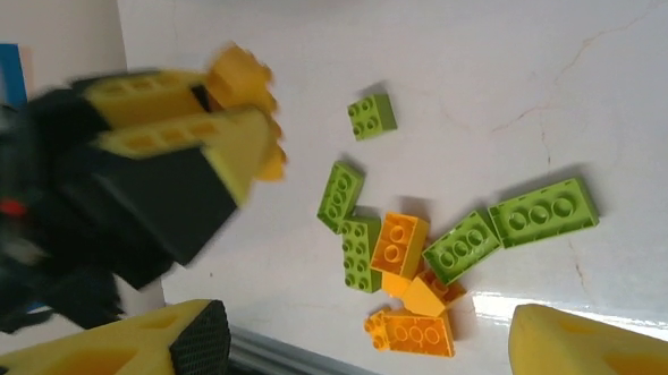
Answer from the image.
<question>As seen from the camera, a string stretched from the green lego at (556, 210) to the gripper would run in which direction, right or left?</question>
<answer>Left</answer>
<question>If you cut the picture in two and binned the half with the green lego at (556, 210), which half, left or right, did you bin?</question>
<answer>Right</answer>
